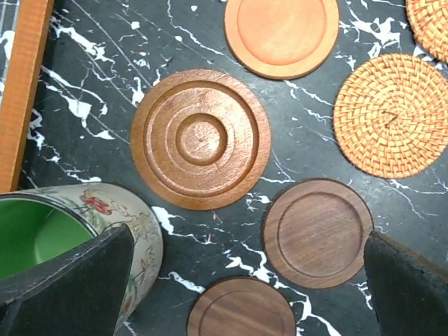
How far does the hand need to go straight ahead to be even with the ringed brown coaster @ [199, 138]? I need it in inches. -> 5.8 in
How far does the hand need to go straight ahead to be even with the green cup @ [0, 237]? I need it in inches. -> 2.0 in
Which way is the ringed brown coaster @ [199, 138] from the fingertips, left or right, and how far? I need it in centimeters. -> left 4.0 cm
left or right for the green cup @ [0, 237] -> left
